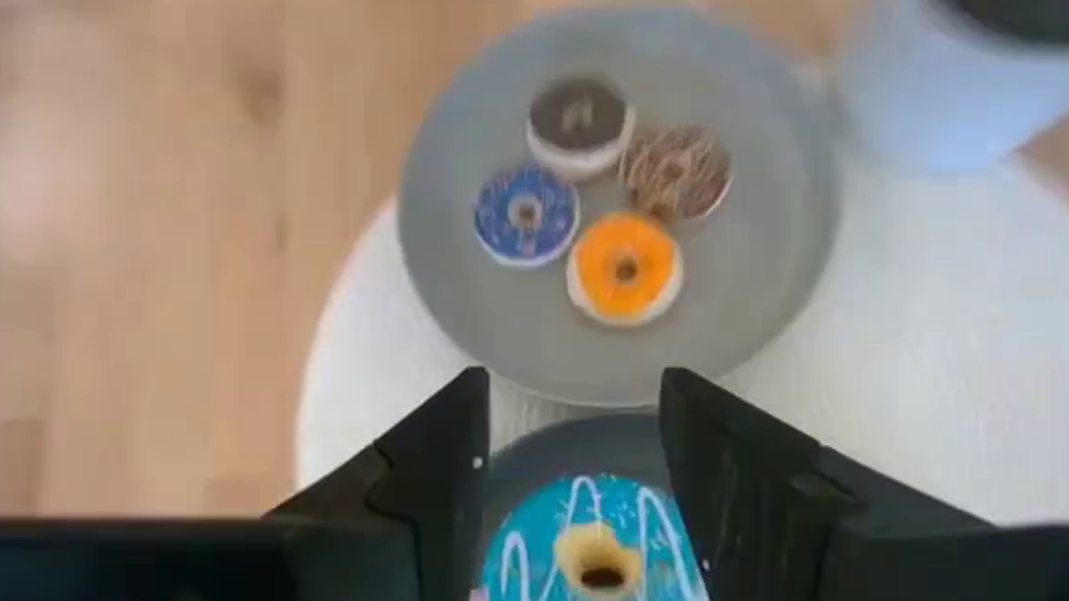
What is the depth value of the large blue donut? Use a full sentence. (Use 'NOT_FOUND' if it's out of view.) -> Measured from the camera, the large blue donut is 8.0in away.
